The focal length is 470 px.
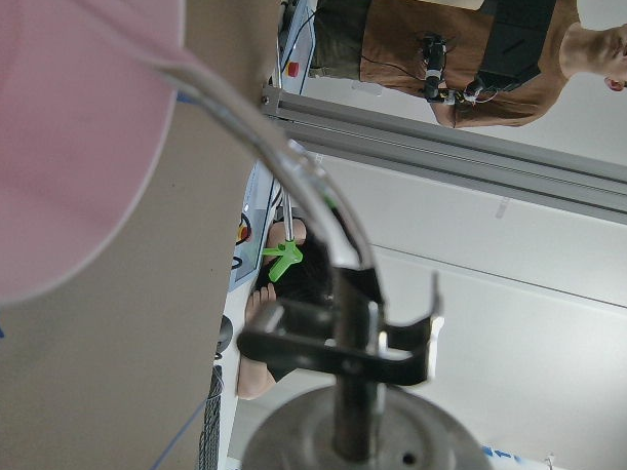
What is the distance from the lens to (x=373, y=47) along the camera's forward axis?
1495 mm

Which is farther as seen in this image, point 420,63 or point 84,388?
point 420,63

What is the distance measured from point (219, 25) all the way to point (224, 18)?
0.044 feet

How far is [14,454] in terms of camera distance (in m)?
0.276

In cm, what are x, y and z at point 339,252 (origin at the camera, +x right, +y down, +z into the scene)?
(1.1, 0.8, 20.0)

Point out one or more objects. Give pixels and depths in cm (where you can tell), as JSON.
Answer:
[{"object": "spout", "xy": [278, 164]}, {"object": "cup", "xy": [63, 124], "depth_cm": 10.2}]

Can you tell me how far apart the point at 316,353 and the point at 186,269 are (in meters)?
0.321

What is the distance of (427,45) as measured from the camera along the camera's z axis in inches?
56.53

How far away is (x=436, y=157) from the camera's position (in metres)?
0.540

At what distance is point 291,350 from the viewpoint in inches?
7.12

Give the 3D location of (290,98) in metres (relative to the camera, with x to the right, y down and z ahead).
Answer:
(-0.026, -0.160, 0.554)

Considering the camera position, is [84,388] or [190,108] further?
[190,108]

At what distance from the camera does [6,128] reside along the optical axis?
0.353 ft

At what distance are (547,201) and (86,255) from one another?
54.1 cm

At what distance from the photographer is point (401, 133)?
542 mm

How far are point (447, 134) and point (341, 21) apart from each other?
110.3cm

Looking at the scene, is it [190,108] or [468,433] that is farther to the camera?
[190,108]

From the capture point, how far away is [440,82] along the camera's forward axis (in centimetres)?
136.4
